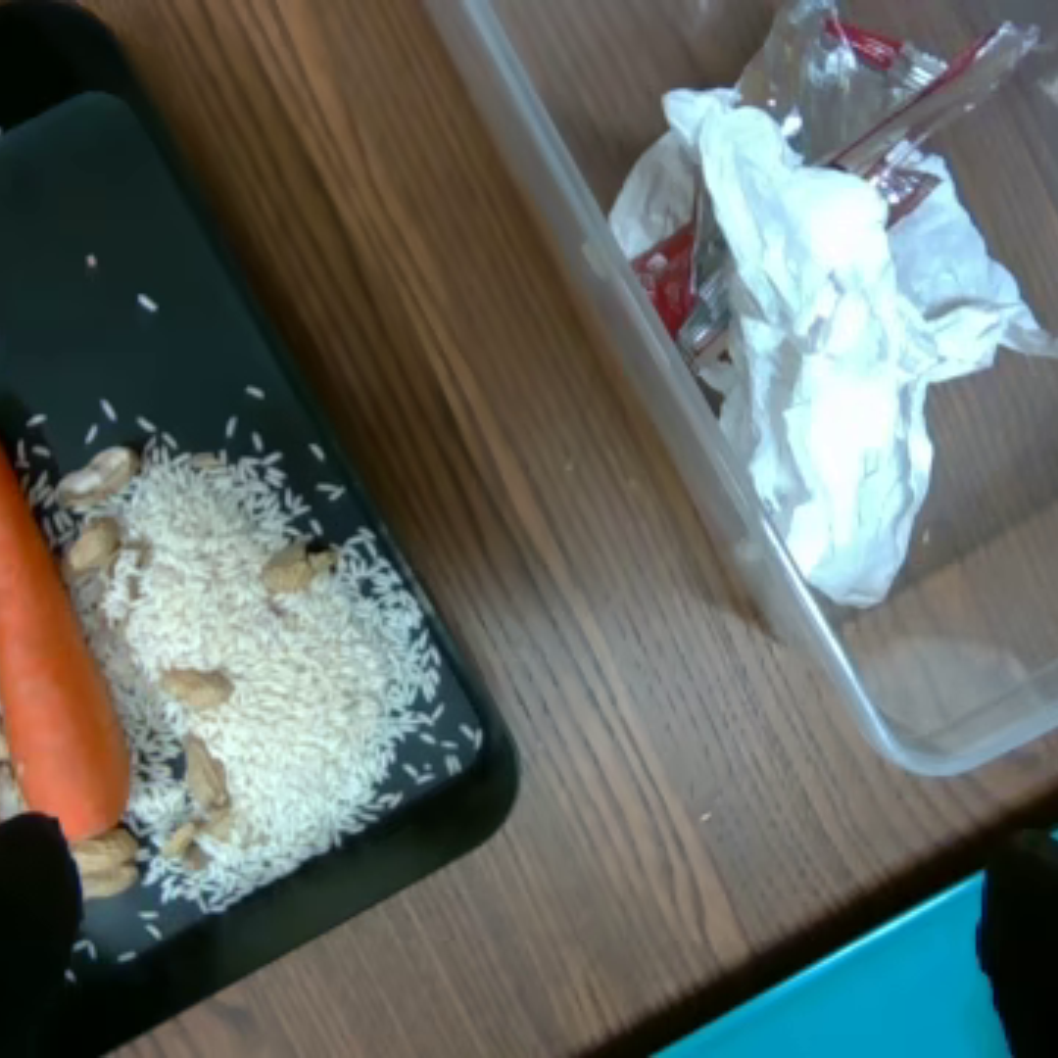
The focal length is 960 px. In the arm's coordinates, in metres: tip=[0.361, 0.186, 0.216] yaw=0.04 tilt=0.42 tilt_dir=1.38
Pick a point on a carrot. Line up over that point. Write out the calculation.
Carrot: at (69, 747)
Where the gripper would land: (464, 606)
Error right in the image ≈ -0.117 m
Error up in the image ≈ -0.038 m
Image right, in the arm's axes = (cos(yaw), sin(yaw)) = (cos(0.04), sin(0.04)) = (0.999, 0.040)
Image up, in the arm's axes = (-sin(yaw), cos(yaw)) = (-0.040, 0.999)
Move = error right × image right + error up × image up = -0.117 × (0.999, 0.040) + (-0.038) × (-0.040, 0.999) = (-0.115, -0.043) m
New position = tip + move = (0.361, 0.186) + (-0.115, -0.043) = (0.246, 0.143) m
Distance to move = √((-0.115)² + (-0.043)²) = 0.123 m
Lined up already (within 0.02 m)? 0.123 ≥ 0.02, so no
